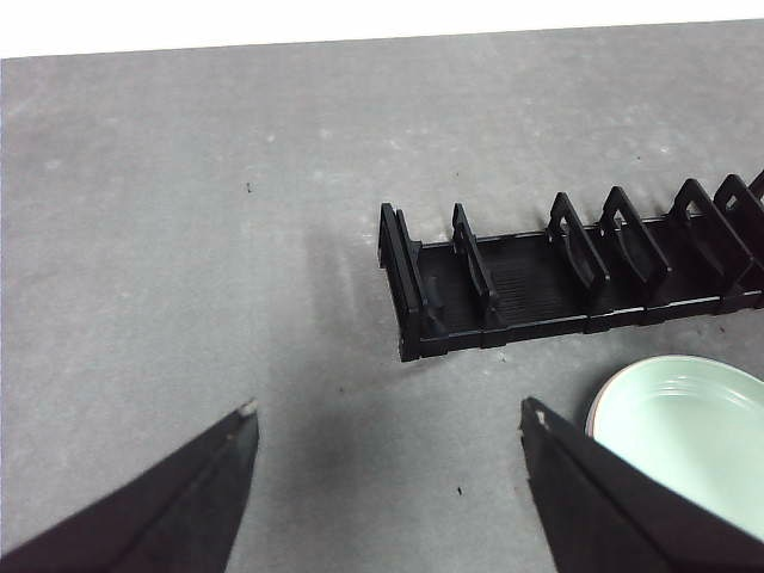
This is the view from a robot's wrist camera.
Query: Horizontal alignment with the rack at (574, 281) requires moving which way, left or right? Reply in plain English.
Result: Right!
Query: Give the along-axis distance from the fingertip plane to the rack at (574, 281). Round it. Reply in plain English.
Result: 37 centimetres in the pointing direction.
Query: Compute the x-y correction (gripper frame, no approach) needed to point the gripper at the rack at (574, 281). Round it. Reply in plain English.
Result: Go 17 centimetres to the right and 10 centimetres down.
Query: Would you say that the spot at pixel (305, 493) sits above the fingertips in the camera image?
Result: No.
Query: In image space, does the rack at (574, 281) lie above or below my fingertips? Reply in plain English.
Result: The rack at (574, 281) appears above the fingertips in the 2D image.
